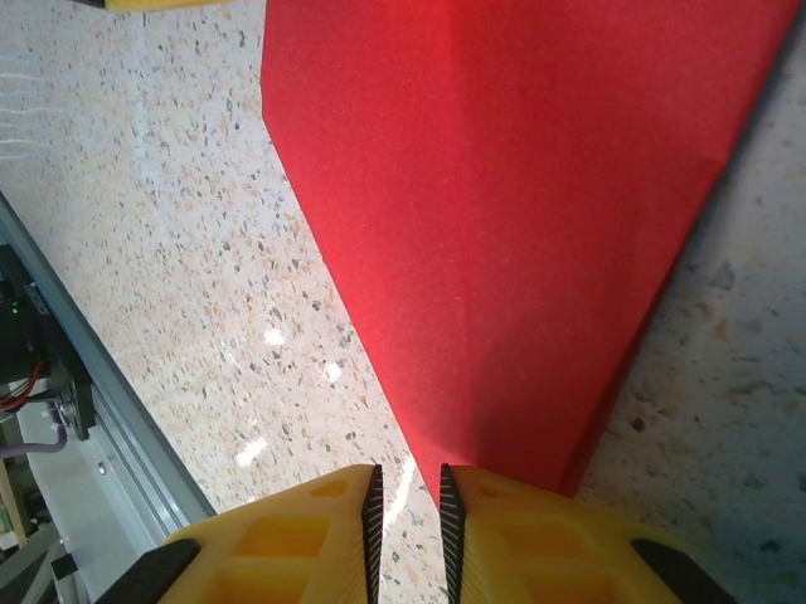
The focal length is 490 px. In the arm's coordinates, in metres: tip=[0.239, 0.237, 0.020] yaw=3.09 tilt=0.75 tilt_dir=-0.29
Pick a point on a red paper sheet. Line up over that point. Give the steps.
Red paper sheet: at (505, 164)
Spot straight below the gripper: (456, 458)
Gap right in the picture ≈ 0.010 m
Gap up in the picture ≈ 0.059 m
Picture right, in the arm's axes = (cos(yaw), sin(yaw)) = (cos(3.09), sin(3.09)) = (-0.999, 0.052)
Picture up, in the arm's axes = (-sin(yaw), cos(yaw)) = (-0.052, -0.999)
Move = gap right * picture right + gap up * picture up = 0.010 * (-0.999, 0.052) + 0.059 * (-0.052, -0.999) = (-0.013, -0.058) m
Target = tip + move = (0.239, 0.237) + (-0.013, -0.058) = (0.226, 0.179) m
Length of the move = sqrt((-0.013)^2 + (-0.058)^2) = 0.059 m
Lined up before moving (within 0.02 m)? 0.059 >= 0.02, so no
